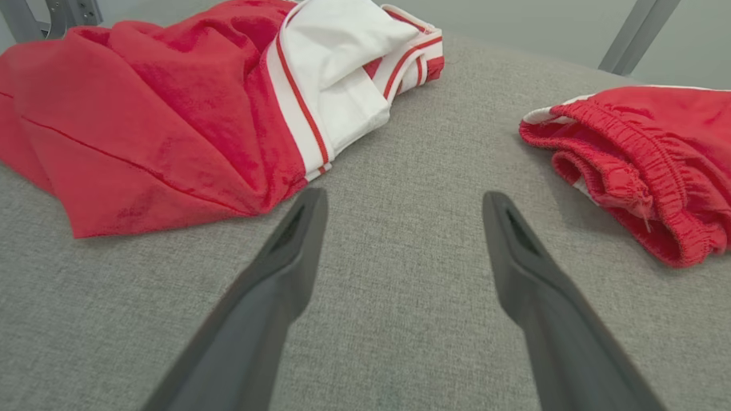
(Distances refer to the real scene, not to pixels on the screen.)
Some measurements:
What's the length of the vector from pixel (77, 176) to pixel (117, 373)?
Straight line: 8 centimeters.
What's the length of the vector from the garment at (722, 170) to pixel (276, 113)?
Straight line: 25 centimeters.
What's the length of the vector from pixel (541, 258) to pixel (309, 98)?
Straight line: 16 centimeters.
